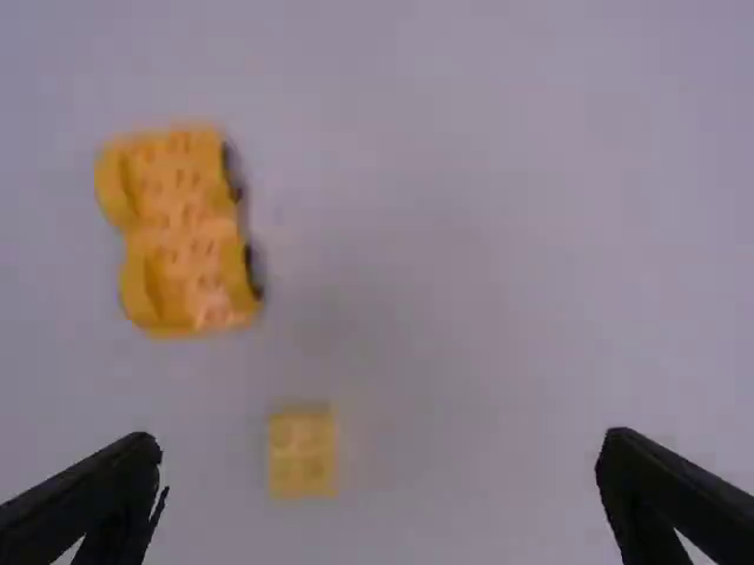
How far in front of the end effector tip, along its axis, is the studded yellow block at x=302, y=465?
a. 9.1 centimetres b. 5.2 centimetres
a.
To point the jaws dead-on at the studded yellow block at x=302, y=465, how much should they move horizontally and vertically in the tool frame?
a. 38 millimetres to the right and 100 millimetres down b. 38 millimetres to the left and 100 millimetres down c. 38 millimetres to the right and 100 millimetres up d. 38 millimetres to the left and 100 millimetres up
b.
